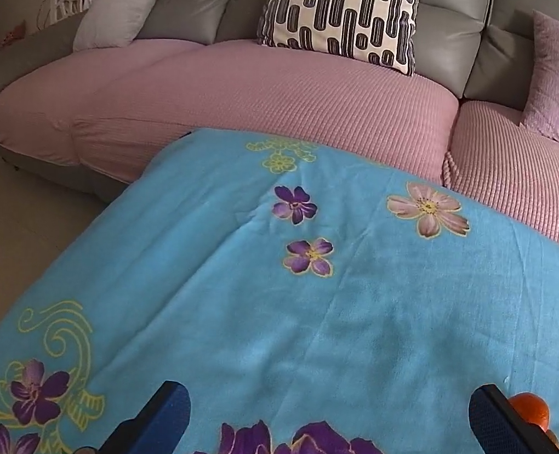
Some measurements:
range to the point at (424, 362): 0.205 metres.
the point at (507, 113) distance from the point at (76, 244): 0.859 metres.
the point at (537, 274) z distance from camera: 0.261 metres.
